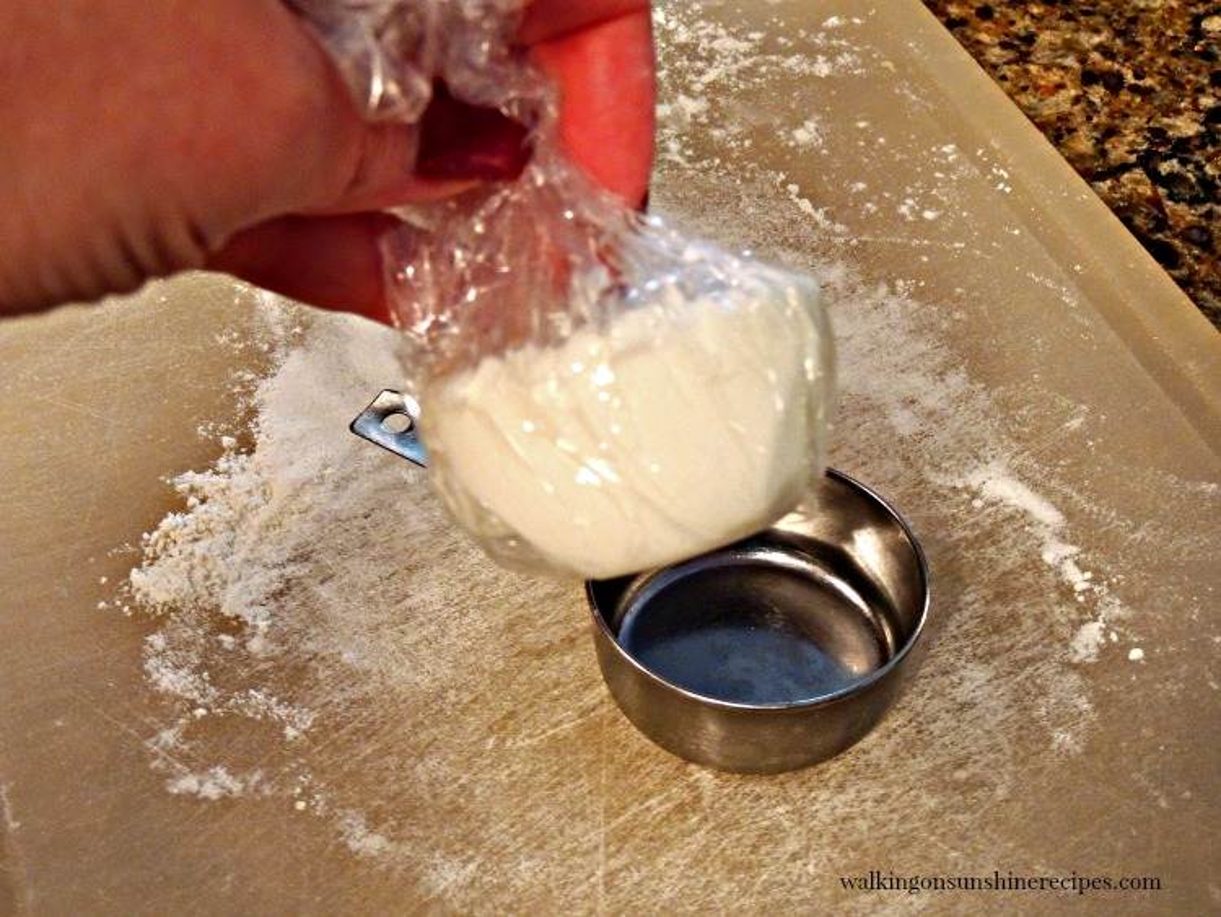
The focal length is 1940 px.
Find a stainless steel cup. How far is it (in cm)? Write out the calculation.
Position in the image: (752, 629)
Edges: (352, 429), (899, 668)
Span in pixels = sqrt((899 - 352)**2 + (668 - 429)**2) = 597 px
True span ~ 11.5 cm
Depth = focal length * true span / span in pixels = 1940 * 11.5 / 597 = 37.4 cm
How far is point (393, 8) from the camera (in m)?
0.29
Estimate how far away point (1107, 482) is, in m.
0.40
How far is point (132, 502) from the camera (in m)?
0.40
